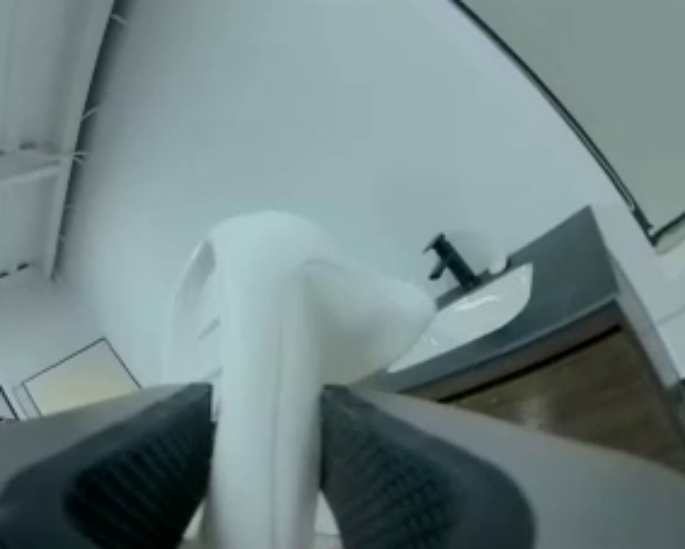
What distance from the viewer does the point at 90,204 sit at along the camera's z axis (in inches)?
86.24

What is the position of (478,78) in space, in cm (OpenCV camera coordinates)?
(38.5, -50.7, 89.0)

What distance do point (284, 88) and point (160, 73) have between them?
73.3 cm

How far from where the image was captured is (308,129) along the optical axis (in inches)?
46.84

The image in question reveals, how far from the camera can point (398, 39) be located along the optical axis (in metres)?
0.927

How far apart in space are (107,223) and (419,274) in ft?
6.899

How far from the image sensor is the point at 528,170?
94.6 cm

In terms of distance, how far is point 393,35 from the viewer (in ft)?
3.036

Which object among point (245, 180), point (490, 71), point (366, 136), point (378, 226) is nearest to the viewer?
point (490, 71)

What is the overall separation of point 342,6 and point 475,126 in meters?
0.548

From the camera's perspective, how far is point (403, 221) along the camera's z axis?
118.5 cm

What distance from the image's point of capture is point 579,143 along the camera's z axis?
855 millimetres

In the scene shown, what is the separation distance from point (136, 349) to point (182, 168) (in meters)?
1.857

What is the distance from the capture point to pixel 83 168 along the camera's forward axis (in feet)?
6.766

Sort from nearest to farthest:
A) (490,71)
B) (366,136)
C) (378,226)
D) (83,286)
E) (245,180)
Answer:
(490,71)
(366,136)
(378,226)
(245,180)
(83,286)

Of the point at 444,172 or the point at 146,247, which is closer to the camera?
the point at 444,172

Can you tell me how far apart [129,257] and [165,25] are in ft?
5.002

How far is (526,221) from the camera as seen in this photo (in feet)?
3.306

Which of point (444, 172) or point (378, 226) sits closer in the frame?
point (444, 172)

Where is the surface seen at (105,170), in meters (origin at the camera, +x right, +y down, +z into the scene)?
(-1.495, -0.623, 1.932)

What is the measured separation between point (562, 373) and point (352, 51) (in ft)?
3.270

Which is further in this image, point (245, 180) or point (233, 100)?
point (245, 180)

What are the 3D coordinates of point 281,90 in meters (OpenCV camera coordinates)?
(-0.198, -0.644, 1.164)
